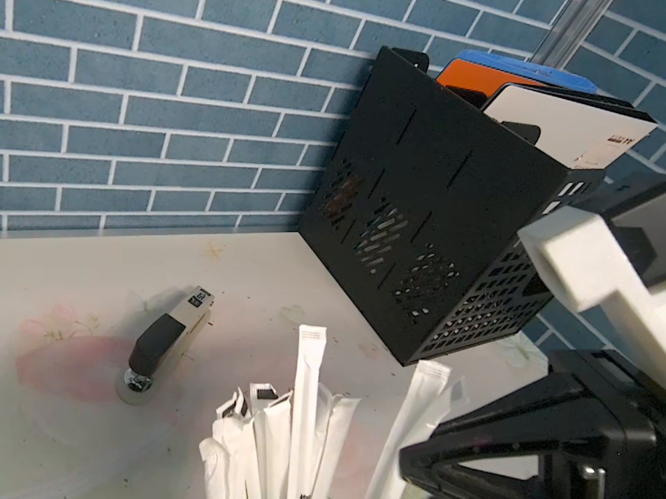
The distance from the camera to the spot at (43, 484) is 32.3 cm.
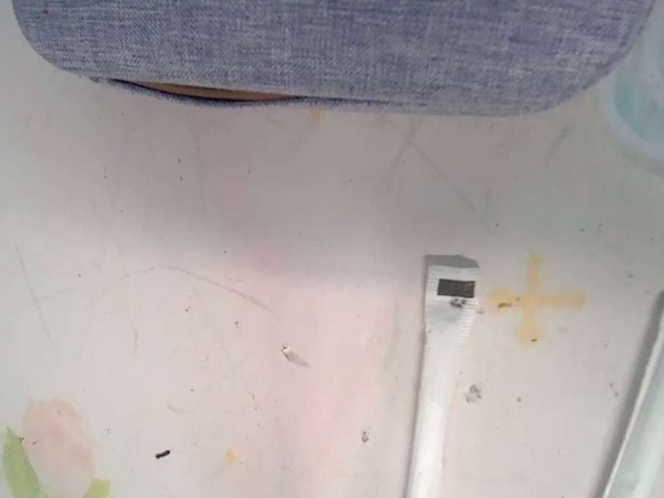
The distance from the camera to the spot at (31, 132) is 18.3 cm.
